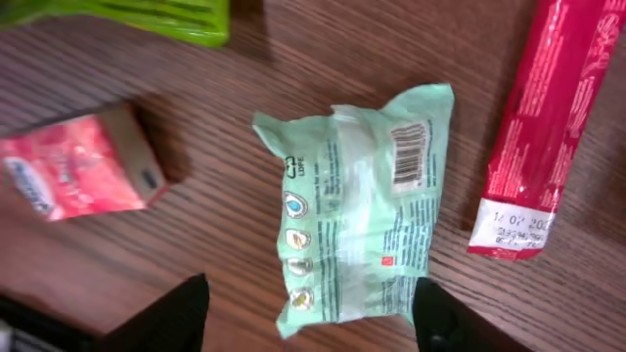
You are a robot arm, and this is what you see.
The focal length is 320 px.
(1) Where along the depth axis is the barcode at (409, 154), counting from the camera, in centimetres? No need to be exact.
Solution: 13 centimetres.
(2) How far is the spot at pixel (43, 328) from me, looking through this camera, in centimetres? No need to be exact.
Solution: 26 centimetres.
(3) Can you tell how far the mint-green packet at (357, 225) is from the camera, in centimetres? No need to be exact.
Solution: 13 centimetres.
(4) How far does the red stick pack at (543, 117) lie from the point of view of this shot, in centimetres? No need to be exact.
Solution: 13 centimetres.
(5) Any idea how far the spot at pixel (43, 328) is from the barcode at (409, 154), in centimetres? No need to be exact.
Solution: 31 centimetres.
